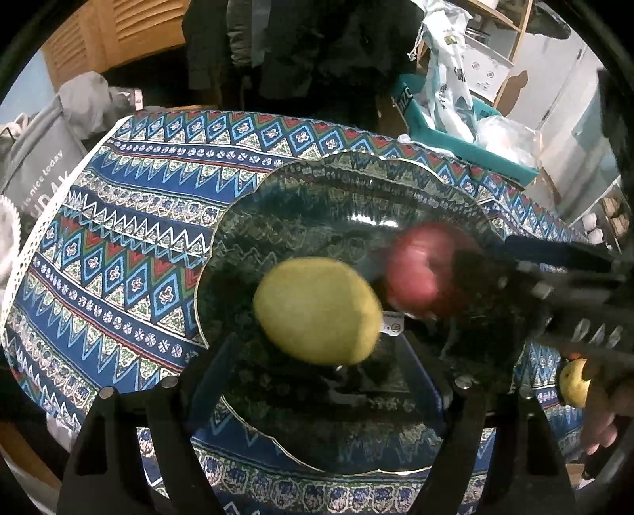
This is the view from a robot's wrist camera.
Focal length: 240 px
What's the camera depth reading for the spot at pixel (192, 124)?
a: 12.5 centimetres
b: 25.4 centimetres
b
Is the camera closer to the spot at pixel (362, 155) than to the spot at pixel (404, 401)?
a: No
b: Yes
a
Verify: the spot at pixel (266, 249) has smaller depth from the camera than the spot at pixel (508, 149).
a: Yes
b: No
a
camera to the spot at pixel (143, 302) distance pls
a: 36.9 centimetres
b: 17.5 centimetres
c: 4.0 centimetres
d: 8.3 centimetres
b
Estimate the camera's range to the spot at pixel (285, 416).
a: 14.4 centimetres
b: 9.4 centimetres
a
